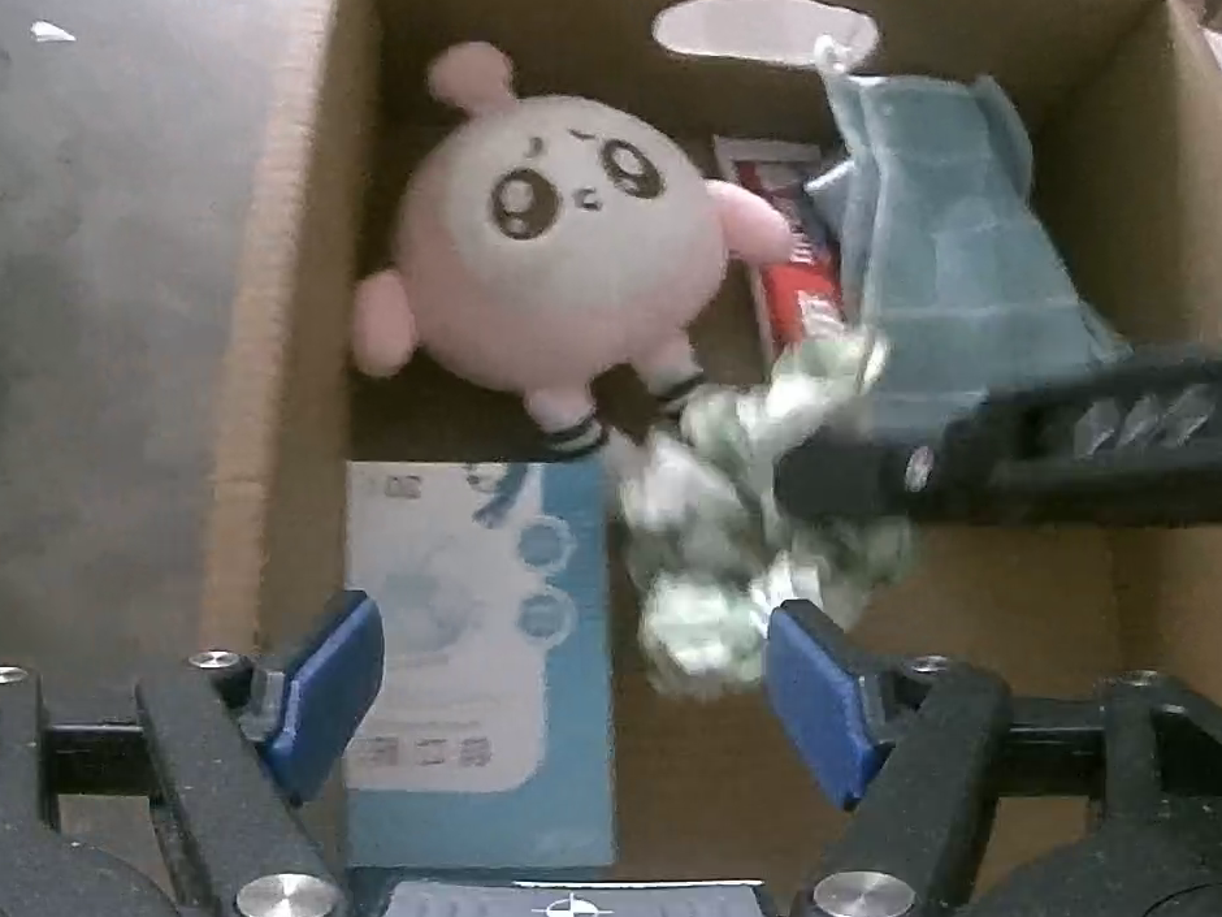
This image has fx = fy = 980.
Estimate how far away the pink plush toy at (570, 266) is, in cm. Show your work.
True size ≈ 8.5 cm
Opposite edges: (520, 401), (629, 113)
Size in pixels = √((629 − 520)² + (401 − 113)²) = 308 px
Depth = focal length × true size / size in pixels = 980 × 8.5 / 308 = 27.0 cm
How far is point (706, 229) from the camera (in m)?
0.274
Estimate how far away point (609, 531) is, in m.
0.264
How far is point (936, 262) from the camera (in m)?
0.301
